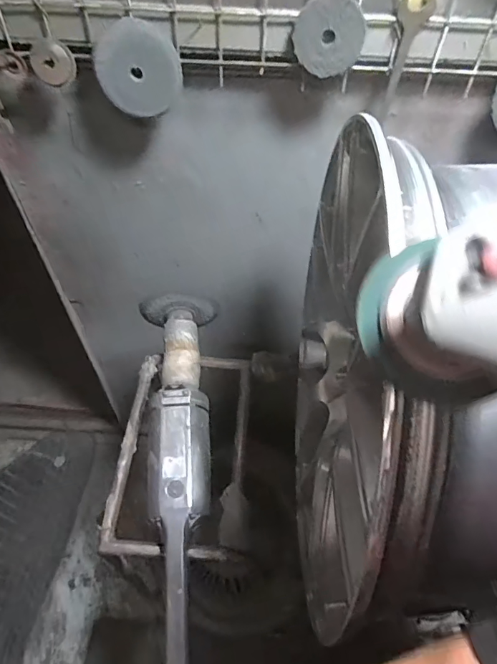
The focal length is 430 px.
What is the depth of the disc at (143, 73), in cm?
55.3
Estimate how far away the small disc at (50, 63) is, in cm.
54.7
